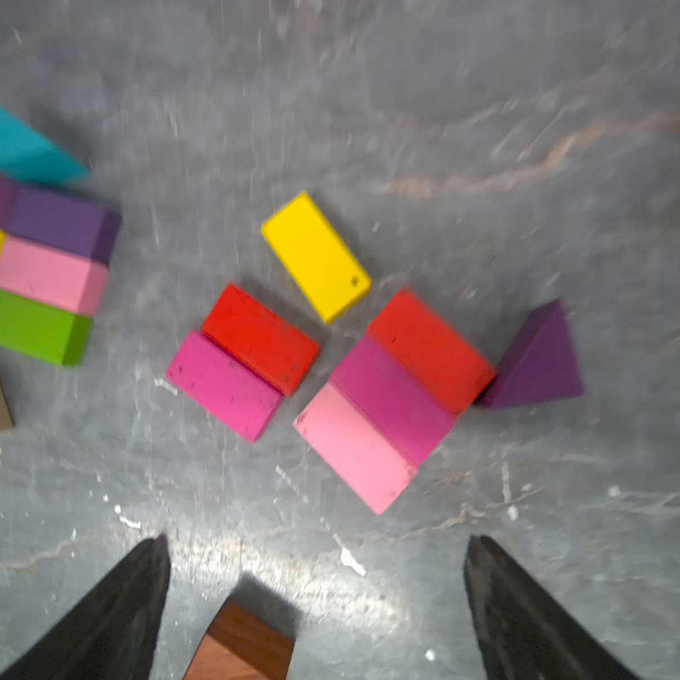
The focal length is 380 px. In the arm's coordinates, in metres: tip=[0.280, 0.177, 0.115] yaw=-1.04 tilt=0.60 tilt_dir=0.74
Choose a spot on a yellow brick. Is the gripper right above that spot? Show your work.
Yellow brick: pixel (316, 255)
Going straight down, the gripper lands at: (347, 473)
Error right in the image: about -0.016 m
Error up in the image: about 0.103 m
Image right, in the arm's axes = (cos(yaw), sin(yaw)) = (cos(-1.04), sin(-1.04)) = (0.506, -0.862)
Image up, in the arm's axes = (-sin(yaw), cos(yaw)) = (0.862, 0.506)
Move = error right * image right + error up * image up = -0.016 * (0.506, -0.862) + 0.103 * (0.862, 0.506) = (0.081, 0.066) m
Target = tip + move = (0.280, 0.177) + (0.081, 0.066) = (0.361, 0.243) m
Distance to move = sqrt(0.081^2 + 0.066^2) = 0.104 m
Lined up (within 0.02 m)? 0.104 >= 0.02, so no
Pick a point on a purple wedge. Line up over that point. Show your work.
Purple wedge: pixel (536, 361)
Going straight down, the gripper lands at: (347, 473)
Error right in the image: about 0.085 m
Error up in the image: about 0.050 m
Image right, in the arm's axes = (cos(yaw), sin(yaw)) = (cos(-1.04), sin(-1.04)) = (0.506, -0.862)
Image up, in the arm's axes = (-sin(yaw), cos(yaw)) = (0.862, 0.506)
Move = error right * image right + error up * image up = 0.085 * (0.506, -0.862) + 0.050 * (0.862, 0.506) = (0.086, -0.048) m
Target = tip + move = (0.280, 0.177) + (0.086, -0.048) = (0.366, 0.129) m
Distance to move = sqrt(0.086^2 + (-0.048)^2) = 0.098 m
Lined up to begin with (within 0.02 m)? 0.098 >= 0.02, so no
